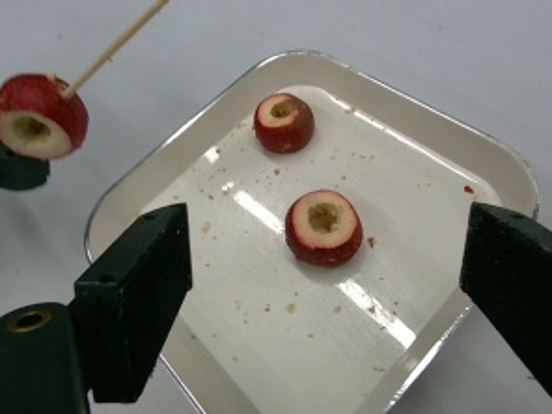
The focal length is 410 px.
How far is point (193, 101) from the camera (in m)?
0.239
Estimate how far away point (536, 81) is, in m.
0.195
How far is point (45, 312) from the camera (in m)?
0.064
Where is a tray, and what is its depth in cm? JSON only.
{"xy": [303, 344], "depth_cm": 15.3}
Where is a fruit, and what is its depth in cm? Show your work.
Pixel: (321, 219)
Edge pixels: (324, 189), (324, 265)
Size in the image = 265 - 189 = 76 px
Actual size: about 3.0 cm
Depth = focal length * actual size / size in the image = 410 * 3.0 / 76 = 16.2 cm
